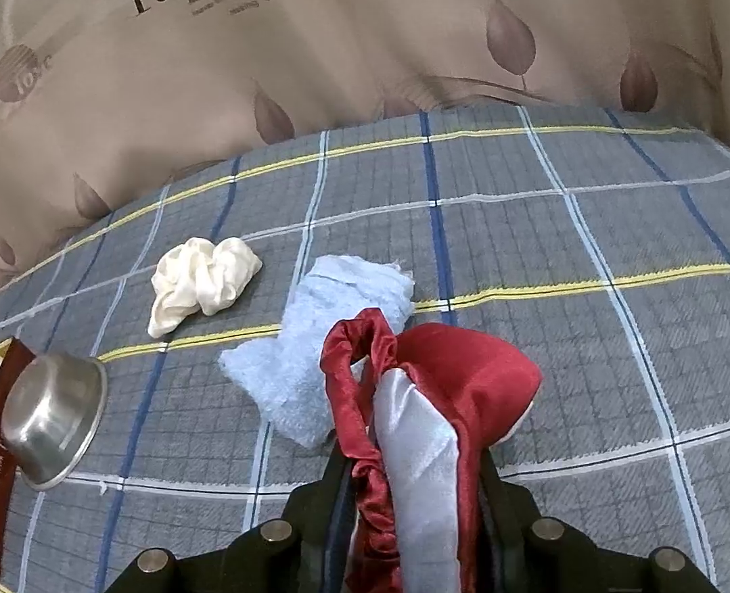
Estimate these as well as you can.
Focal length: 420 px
### Which object has the greater depth, the point at (288, 454) or the point at (339, 560)?
A) the point at (339, 560)
B) the point at (288, 454)
B)

### The point at (575, 564) nearer to the lens than the point at (584, 490)?
A) Yes
B) No
A)

### What is the direct line distance between the point at (584, 490) and the point at (575, 564)?
A) 11.6 centimetres
B) 52.1 centimetres
C) 24.5 centimetres
D) 5.4 centimetres
A)

